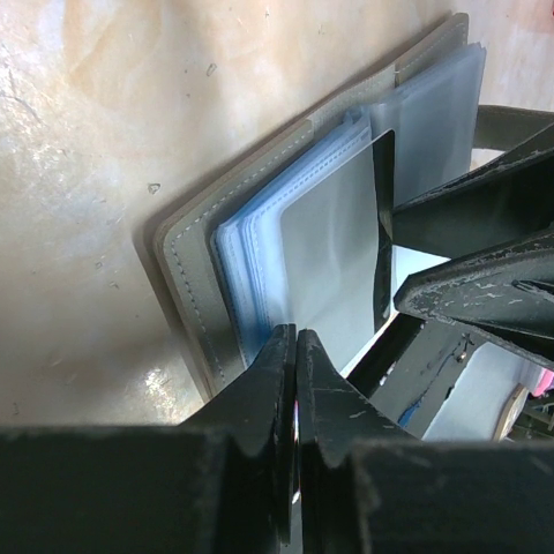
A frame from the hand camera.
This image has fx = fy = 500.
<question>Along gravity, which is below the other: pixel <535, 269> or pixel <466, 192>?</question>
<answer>Pixel <466, 192></answer>
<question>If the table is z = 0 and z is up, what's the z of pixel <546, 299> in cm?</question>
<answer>6.8 cm</answer>
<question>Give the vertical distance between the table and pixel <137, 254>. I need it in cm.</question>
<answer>0.0 cm</answer>
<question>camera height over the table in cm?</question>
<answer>8.6 cm</answer>
